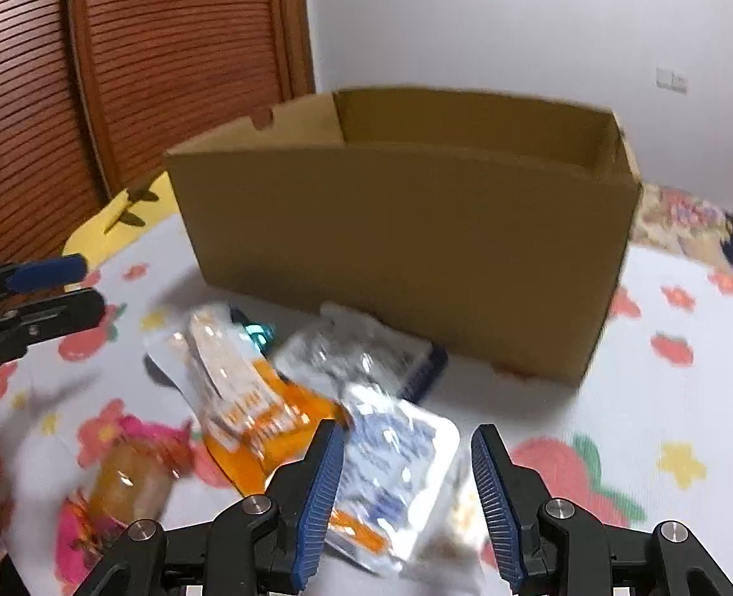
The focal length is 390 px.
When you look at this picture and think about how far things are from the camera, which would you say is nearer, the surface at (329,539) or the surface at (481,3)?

The surface at (329,539) is in front.

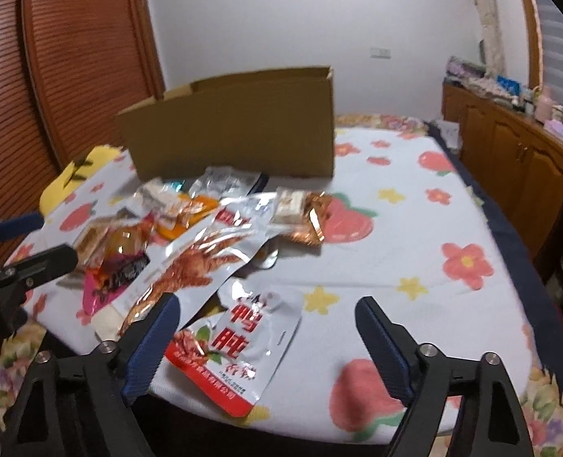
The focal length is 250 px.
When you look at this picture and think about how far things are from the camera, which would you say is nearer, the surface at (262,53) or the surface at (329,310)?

The surface at (329,310) is in front.

